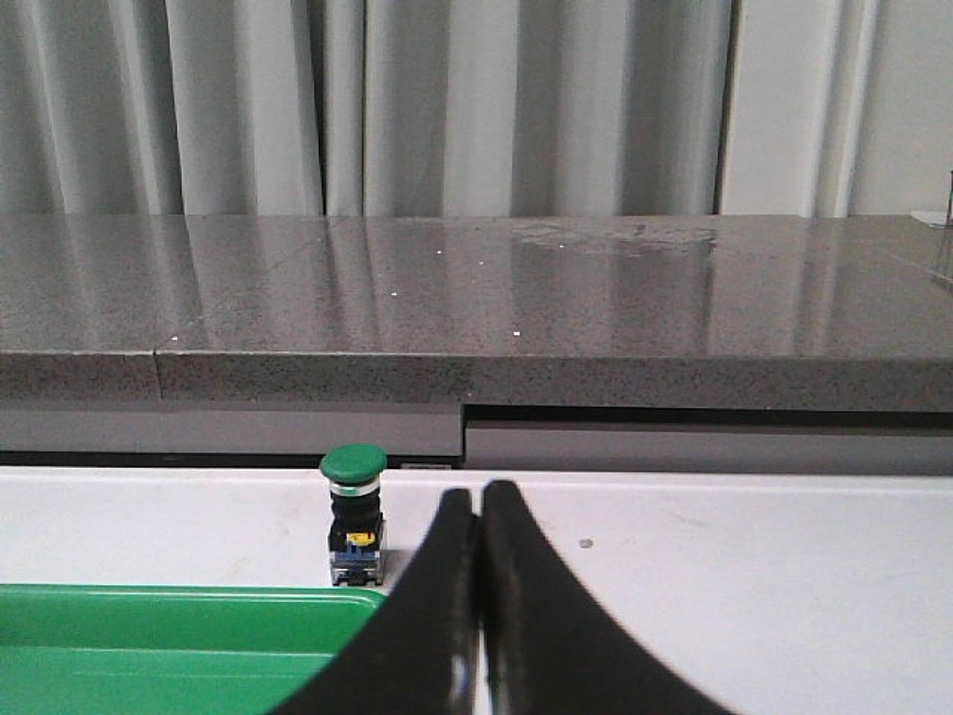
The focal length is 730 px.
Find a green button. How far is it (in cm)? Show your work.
Pixel: (352, 462)
Edges: (320, 464), (384, 464)
Size in the image = 384 − 320 = 64 px
Actual size ≈ 3.7 cm
Depth = focal length × actual size ÷ size in the image = 730 × 3.7 ÷ 64 = 42.2 cm
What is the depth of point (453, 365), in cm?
53.6
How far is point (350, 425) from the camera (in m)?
0.571
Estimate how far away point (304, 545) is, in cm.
47.8
